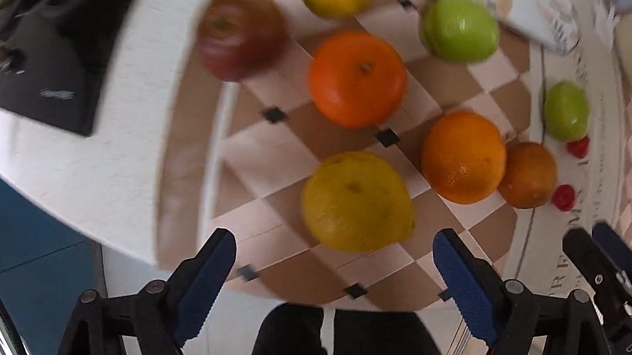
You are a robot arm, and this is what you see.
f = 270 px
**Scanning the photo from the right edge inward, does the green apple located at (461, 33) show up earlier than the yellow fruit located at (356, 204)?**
yes

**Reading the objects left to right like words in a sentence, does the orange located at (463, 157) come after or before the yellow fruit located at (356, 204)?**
after

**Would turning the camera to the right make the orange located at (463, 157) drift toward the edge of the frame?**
no

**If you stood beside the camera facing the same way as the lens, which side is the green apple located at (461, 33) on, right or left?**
right

